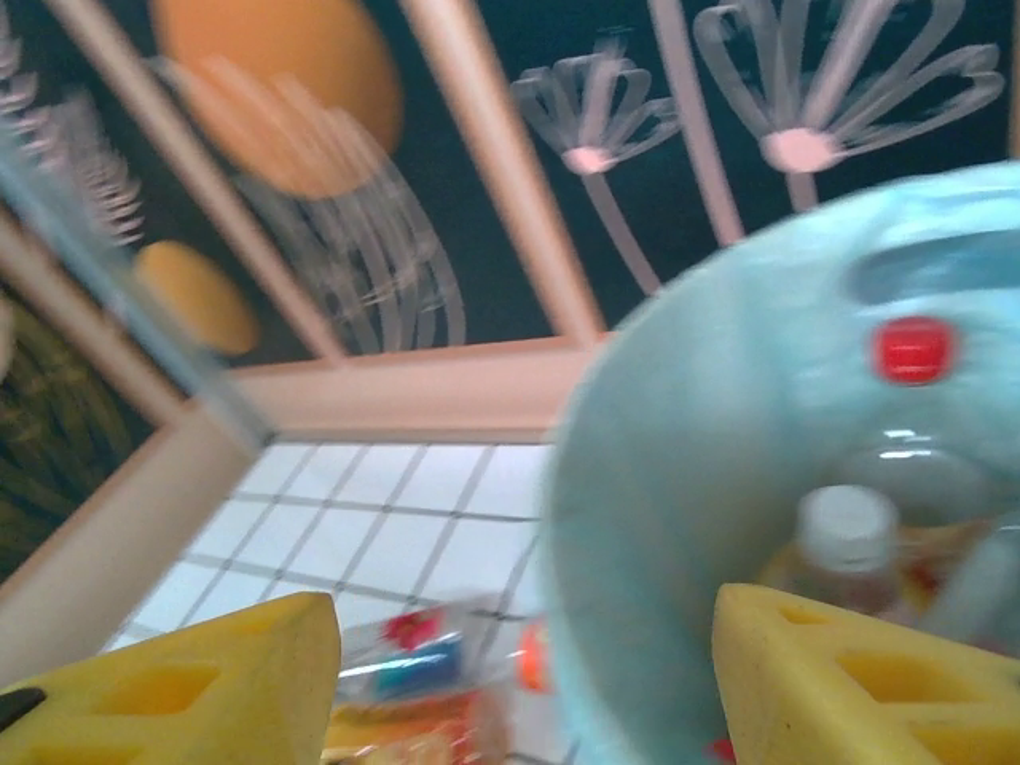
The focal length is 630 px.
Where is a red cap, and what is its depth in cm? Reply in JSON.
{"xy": [915, 349], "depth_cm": 26.0}
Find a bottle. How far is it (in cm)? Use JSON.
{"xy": [848, 525], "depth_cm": 24.5}
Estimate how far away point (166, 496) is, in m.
0.877
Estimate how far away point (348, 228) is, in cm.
62.9
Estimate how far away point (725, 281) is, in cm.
26.4
